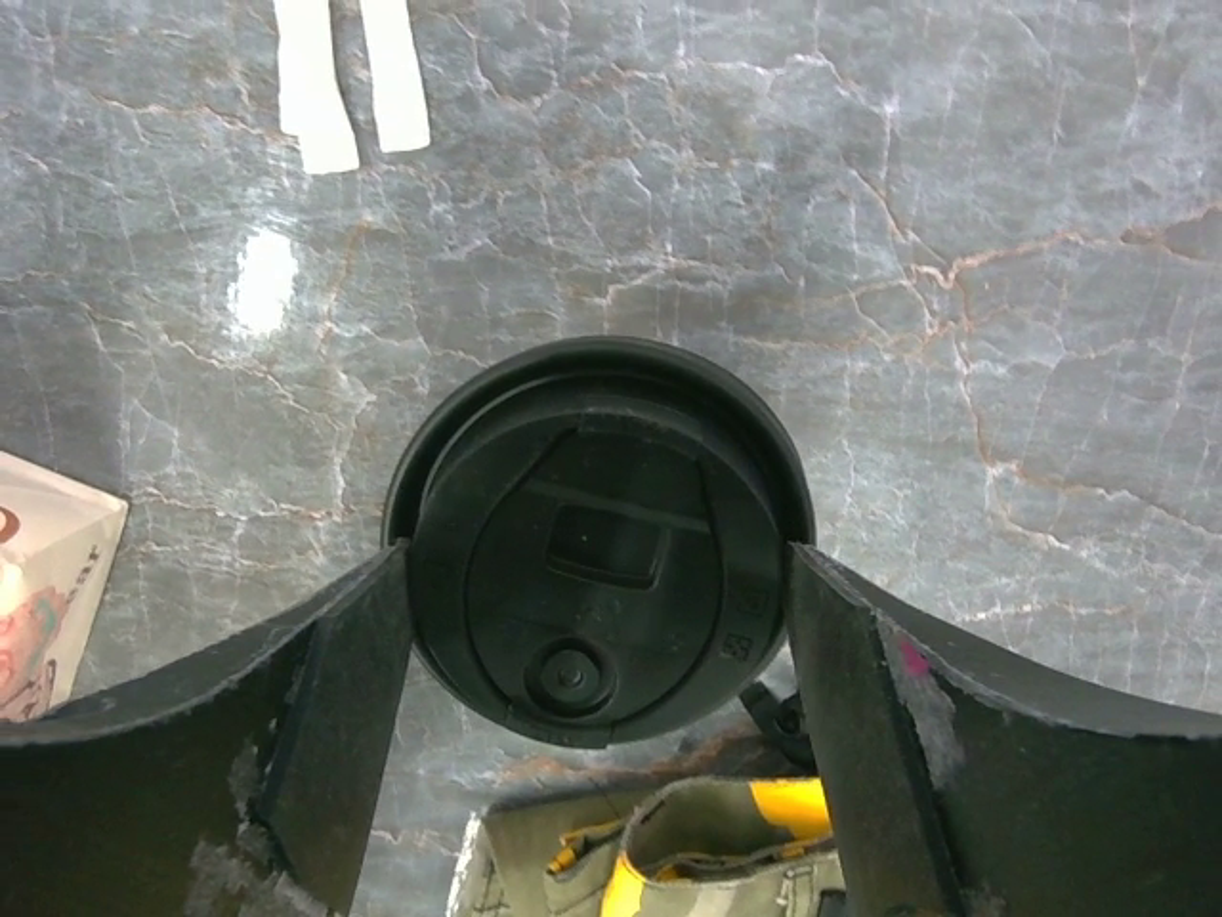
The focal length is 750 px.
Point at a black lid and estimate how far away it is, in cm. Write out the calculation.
Position in the image: (600, 501)
Edge pixels: (410, 598), (803, 477)
Apparent size = sqrt((803 - 410)^2 + (598 - 477)^2) = 411 px
True size: about 7.9 cm
Distance from the camera = focal length * true size / apparent size = 750 * 7.9 / 411 = 14.4 cm
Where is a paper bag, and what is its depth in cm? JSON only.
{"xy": [62, 526], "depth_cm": 21.7}
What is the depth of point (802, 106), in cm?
21.8
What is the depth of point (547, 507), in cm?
13.8
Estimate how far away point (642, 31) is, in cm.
21.2
